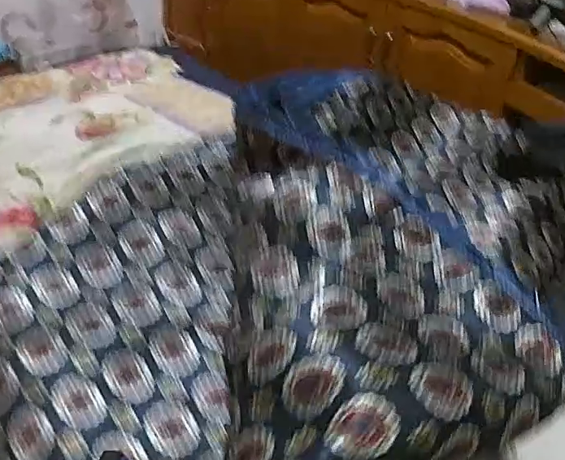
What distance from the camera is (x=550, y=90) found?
1.107m

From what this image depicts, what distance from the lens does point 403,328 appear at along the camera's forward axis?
129mm

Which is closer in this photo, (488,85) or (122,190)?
(122,190)

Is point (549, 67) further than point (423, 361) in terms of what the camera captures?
Yes

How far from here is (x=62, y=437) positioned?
0.431 ft

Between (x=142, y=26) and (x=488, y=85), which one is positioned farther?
(x=142, y=26)

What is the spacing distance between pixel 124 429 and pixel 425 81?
133.6 centimetres

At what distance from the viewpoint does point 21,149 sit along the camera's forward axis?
0.880 meters

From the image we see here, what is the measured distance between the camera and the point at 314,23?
1512mm

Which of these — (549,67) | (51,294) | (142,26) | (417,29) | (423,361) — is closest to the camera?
(423,361)

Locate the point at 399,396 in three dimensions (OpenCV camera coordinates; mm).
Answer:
(28, 38, 111)

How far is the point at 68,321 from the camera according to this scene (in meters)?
0.164

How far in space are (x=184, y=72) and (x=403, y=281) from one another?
1212 mm

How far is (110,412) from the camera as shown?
14.2 cm

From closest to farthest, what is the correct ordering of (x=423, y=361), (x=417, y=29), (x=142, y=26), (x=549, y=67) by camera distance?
1. (x=423, y=361)
2. (x=549, y=67)
3. (x=417, y=29)
4. (x=142, y=26)

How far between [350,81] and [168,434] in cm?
19.4

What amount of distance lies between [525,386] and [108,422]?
0.124 meters

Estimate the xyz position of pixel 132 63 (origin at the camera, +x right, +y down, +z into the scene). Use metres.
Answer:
(-0.383, -0.460, 1.259)

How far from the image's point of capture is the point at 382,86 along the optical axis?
265mm

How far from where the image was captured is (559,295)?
0.261 m

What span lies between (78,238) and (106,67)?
3.904 feet

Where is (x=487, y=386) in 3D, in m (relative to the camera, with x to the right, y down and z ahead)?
(0.054, 0.038, 0.118)

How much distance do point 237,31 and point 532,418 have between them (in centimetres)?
186.0
